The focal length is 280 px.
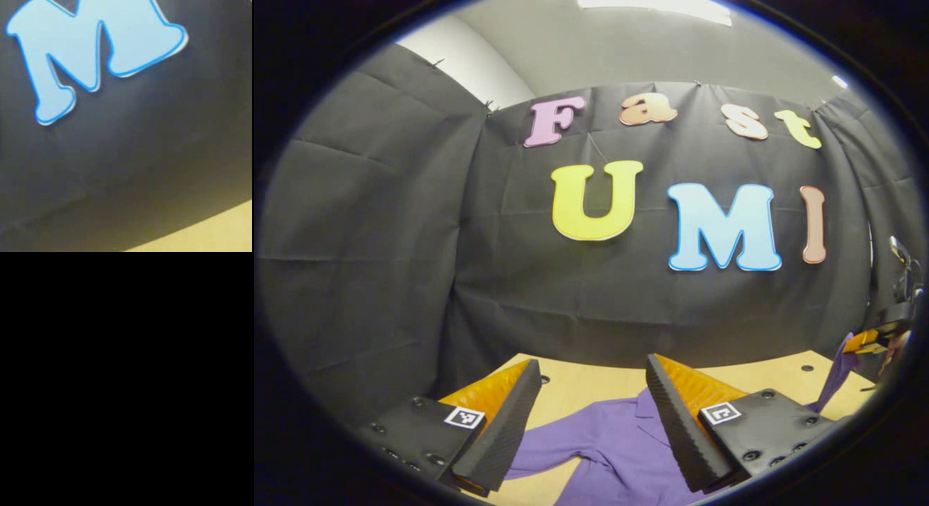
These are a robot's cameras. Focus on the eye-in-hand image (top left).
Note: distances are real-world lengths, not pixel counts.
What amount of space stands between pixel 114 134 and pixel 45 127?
0.560 feet

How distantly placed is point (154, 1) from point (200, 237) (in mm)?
500

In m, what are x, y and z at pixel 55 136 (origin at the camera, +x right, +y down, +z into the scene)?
(-0.156, 0.020, 0.575)

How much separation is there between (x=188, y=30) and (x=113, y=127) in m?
0.237

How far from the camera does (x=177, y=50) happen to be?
1.456 feet

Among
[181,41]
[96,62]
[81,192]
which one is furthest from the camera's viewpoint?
[81,192]

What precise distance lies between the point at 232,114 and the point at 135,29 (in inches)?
9.75

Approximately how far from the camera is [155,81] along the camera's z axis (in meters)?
0.475

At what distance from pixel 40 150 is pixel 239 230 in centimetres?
45.9

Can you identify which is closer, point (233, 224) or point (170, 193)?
point (233, 224)

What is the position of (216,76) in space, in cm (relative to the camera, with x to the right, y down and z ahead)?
(15.2, -10.0, 44.6)

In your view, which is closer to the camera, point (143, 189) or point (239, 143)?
point (239, 143)

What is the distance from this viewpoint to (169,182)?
52.8 centimetres

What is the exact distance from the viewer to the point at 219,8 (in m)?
0.412

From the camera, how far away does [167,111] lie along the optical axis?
19.12 inches

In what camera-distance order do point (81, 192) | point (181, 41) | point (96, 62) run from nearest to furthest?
point (181, 41) < point (96, 62) < point (81, 192)

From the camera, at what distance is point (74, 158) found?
1.876 ft

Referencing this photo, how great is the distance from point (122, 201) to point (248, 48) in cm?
42.3

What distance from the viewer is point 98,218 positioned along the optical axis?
598mm

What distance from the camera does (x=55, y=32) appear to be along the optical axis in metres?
0.525

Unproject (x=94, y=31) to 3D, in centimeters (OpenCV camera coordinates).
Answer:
(-7.6, -19.1, 48.7)

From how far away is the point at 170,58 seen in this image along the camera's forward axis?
1.498ft

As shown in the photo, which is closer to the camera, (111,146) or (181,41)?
(181,41)
